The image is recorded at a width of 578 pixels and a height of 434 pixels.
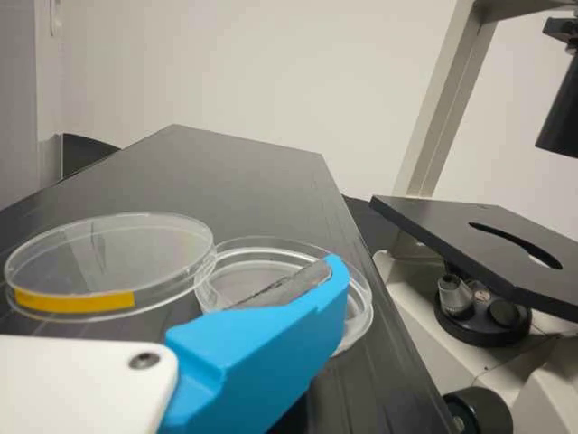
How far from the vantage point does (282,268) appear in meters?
0.234

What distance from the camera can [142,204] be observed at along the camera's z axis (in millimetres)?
312

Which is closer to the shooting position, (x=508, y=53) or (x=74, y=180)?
(x=74, y=180)

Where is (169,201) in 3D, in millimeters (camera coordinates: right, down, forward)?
(-98, -14, 332)

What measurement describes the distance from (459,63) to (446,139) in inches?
2.93

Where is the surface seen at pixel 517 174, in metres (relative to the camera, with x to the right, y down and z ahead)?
(0.615, -0.116, 1.051)

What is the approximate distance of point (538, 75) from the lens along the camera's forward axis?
955 millimetres

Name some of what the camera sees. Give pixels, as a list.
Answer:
- shallower lid [271,275]
- petri dish [108,260]

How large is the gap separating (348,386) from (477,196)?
106.4cm

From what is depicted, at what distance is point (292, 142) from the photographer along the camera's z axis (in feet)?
3.481

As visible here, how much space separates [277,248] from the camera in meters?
0.244

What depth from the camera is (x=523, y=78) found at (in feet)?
3.166

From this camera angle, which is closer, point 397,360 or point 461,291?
point 397,360

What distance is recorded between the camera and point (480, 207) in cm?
41.9

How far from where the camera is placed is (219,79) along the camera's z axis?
1003mm

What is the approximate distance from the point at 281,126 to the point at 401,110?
31.2cm

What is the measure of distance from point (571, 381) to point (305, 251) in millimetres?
196

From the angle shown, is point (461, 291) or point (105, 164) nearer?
point (461, 291)
